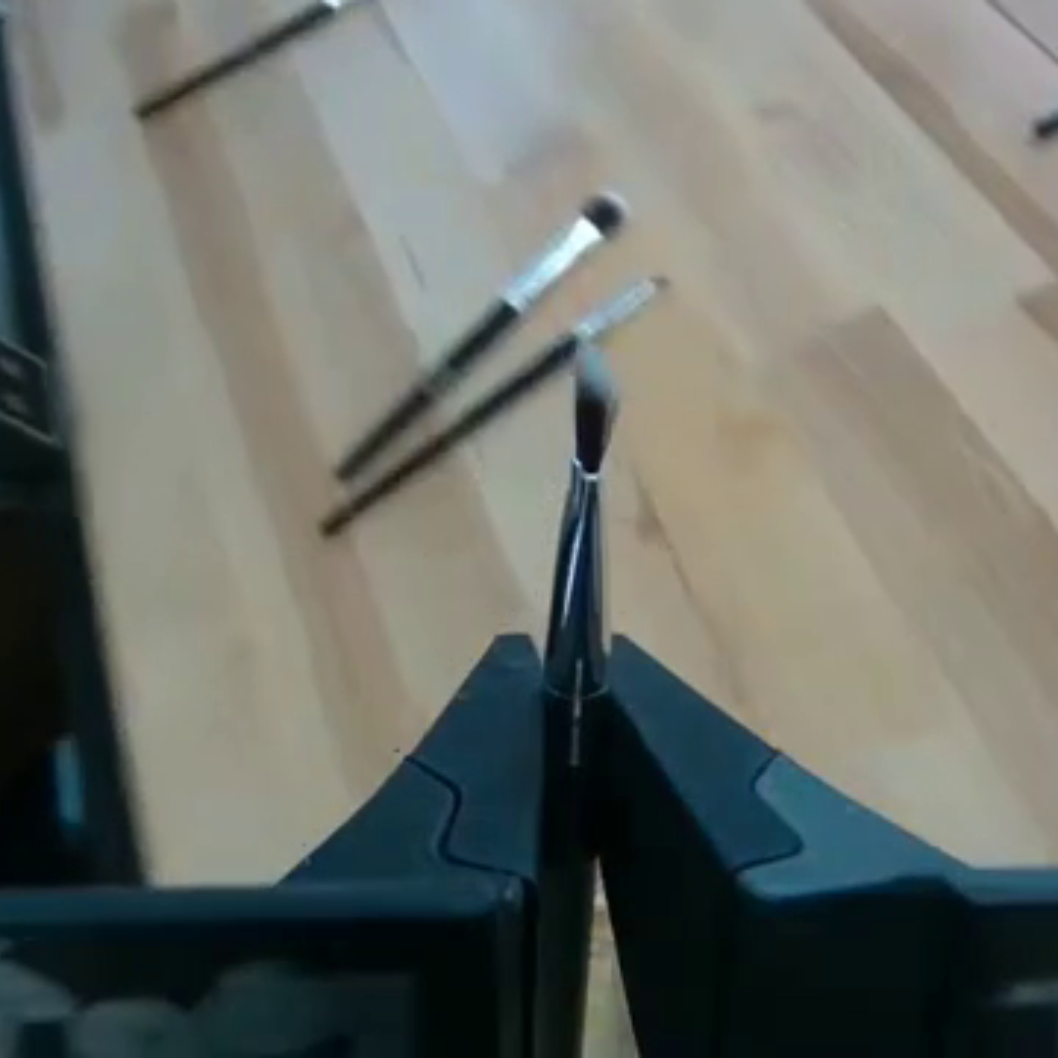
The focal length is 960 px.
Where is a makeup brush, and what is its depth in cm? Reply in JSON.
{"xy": [601, 218], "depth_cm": 33.3}
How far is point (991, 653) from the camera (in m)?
0.239
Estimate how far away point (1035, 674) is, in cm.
23.4
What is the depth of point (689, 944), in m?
0.070
